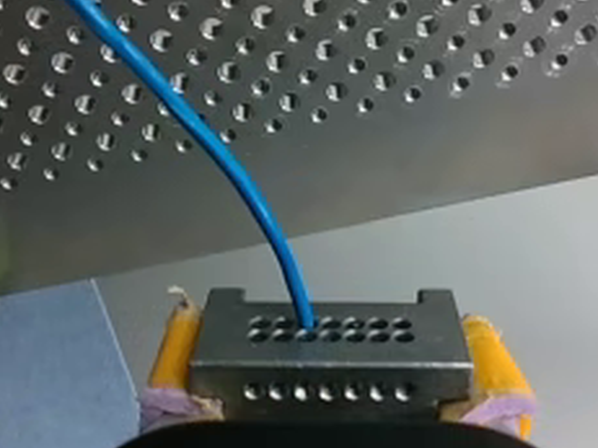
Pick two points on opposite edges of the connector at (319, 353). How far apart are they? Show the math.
True size ~ 4.0 cm
Endpoints: (192, 353), (469, 353)
Apparent size = 469 - 192 = 277 px
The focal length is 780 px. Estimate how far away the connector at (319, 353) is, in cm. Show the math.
Depth = focal length * true size / apparent size = 780 * 4.0 / 277 = 11.3 cm
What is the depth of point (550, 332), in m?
0.689
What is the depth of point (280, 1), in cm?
29.0
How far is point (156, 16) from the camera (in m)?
0.292
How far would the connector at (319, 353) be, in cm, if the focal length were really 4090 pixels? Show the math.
Depth = focal length * true size / apparent size = 4090 * 4.0 / 277 = 59.1 cm
